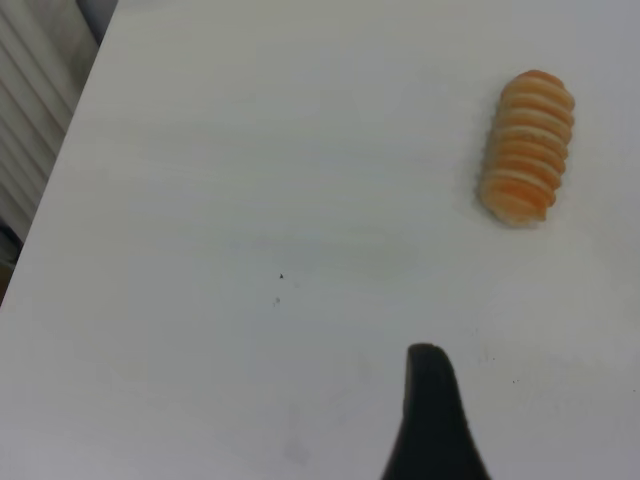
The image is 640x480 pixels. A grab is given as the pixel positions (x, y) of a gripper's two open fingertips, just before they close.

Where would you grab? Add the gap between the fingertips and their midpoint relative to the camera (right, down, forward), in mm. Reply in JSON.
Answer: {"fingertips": [[476, 141], [576, 164]], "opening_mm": 85, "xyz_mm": [170, -81, 528]}

